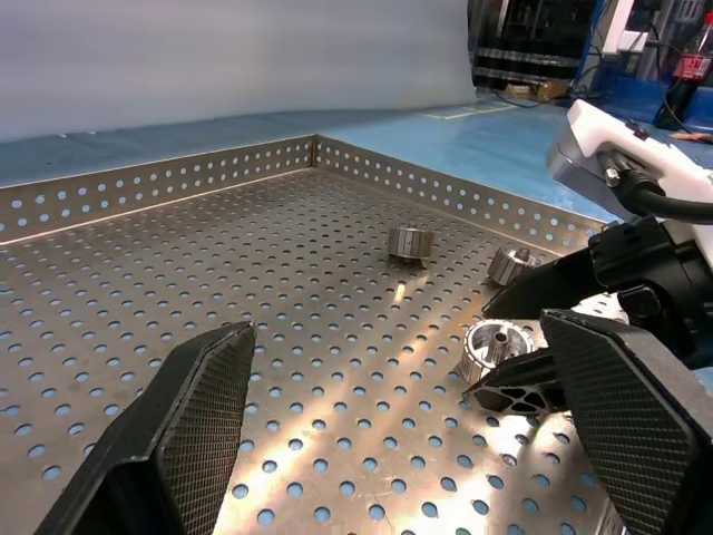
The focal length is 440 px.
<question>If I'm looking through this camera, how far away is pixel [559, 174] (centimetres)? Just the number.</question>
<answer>17.9</answer>
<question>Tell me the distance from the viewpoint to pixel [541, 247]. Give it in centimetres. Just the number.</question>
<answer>40.5</answer>
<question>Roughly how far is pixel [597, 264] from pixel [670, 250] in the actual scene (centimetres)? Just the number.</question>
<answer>2.7</answer>
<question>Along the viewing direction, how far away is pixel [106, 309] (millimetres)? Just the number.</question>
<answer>263</answer>
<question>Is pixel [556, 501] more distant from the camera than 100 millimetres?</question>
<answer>yes</answer>
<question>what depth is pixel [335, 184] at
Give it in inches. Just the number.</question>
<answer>19.2</answer>
